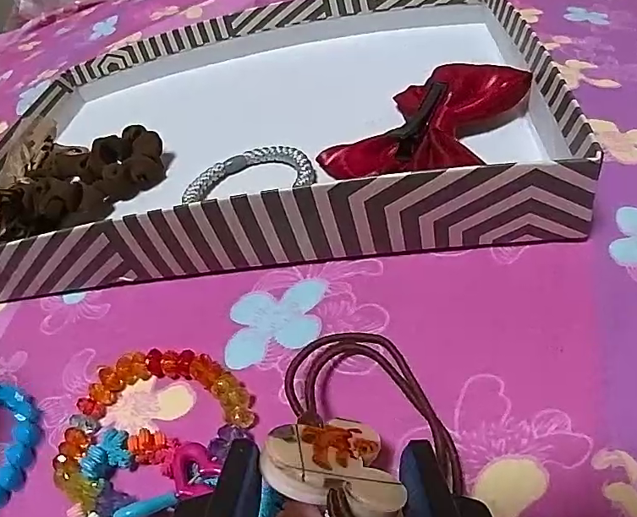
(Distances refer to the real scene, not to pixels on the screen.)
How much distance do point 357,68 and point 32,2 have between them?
870 mm

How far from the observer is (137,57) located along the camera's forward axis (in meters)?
0.372

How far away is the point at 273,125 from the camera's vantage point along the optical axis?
281mm

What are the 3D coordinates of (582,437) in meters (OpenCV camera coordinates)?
(0.075, 0.049, 0.128)

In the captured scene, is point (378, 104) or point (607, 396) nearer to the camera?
point (607, 396)

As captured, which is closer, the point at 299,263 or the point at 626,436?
the point at 626,436

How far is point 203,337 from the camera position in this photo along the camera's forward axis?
18.8 cm

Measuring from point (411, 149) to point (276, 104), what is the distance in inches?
4.57

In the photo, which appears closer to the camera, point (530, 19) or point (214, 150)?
point (214, 150)

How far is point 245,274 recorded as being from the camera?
0.205m

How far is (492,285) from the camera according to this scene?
0.572 ft

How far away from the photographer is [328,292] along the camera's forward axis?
0.189 m

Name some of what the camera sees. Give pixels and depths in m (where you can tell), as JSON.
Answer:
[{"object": "cream flower charm", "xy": [333, 460], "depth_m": 0.114}, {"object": "blue bead bracelet", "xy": [12, 465]}, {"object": "striped box", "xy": [316, 232], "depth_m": 0.187}]

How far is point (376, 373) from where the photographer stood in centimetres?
16.0

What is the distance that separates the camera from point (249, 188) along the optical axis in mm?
243

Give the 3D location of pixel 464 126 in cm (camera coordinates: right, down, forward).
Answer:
(7.0, -6.5, 24.1)

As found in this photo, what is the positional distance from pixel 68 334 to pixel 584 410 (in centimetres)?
20.1

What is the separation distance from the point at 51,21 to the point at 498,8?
0.852 m
